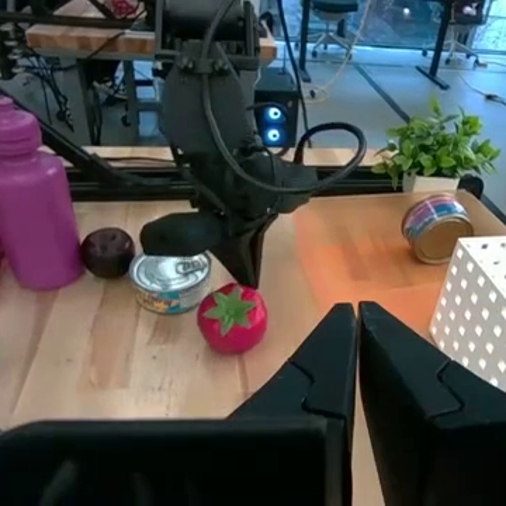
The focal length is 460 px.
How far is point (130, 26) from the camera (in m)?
1.50
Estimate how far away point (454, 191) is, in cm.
65.6
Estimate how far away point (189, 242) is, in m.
0.36
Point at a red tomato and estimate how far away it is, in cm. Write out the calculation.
Location: (231, 308)
Opposite edges: (202, 334), (263, 304)
Apparent size = √((263 - 202)² + (334 - 304)²) = 68 px
True size ≈ 6.3 cm
Depth = focal length × true size / apparent size = 460 × 6.3 / 68 = 42.6 cm
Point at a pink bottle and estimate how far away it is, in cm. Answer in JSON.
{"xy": [21, 176], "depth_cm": 42.1}
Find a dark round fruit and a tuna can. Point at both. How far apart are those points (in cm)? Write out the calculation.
Dark round fruit: at (106, 248), depth ≈ 49.2 cm
Tuna can: at (169, 279), depth ≈ 47.6 cm
Gap in the image plane ≈ 8.1 cm
Depth gap = 49.2 - 47.6 = 1.6 cm
Straight-line distance = √(gap in the image plane² + depth gap²) = √(8.1² + 1.6²) = 8.3 cm
